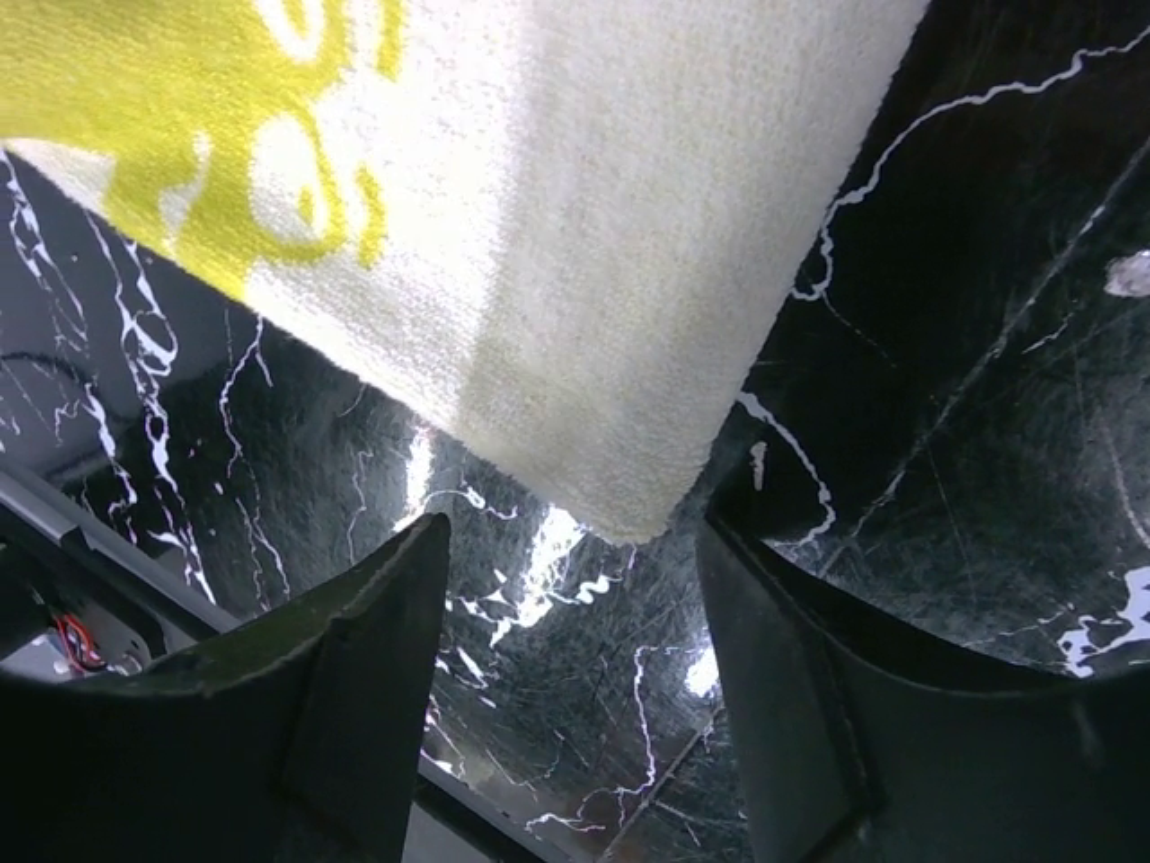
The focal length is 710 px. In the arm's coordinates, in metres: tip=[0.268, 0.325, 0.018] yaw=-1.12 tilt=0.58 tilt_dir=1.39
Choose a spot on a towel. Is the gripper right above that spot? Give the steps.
Towel: at (536, 214)
Going straight down, the gripper lands at: (605, 494)
Offset right in the image ~ -0.004 m
Offset up in the image ~ 0.066 m
Image right, in the arm's axes = (cos(yaw), sin(yaw)) = (cos(-1.12), sin(-1.12)) = (0.436, -0.900)
Image up, in the arm's axes = (-sin(yaw), cos(yaw)) = (0.900, 0.436)
Move = offset right * image right + offset up * image up = -0.004 * (0.436, -0.900) + 0.066 * (0.900, 0.436) = (0.058, 0.032) m
Goal = tip + move = (0.268, 0.325) + (0.058, 0.032) = (0.326, 0.357) m
Length of the move = sqrt(0.058**2 + 0.032**2) = 0.066 m
Lined up (within 0.02 m)? 0.066 >= 0.02, so no
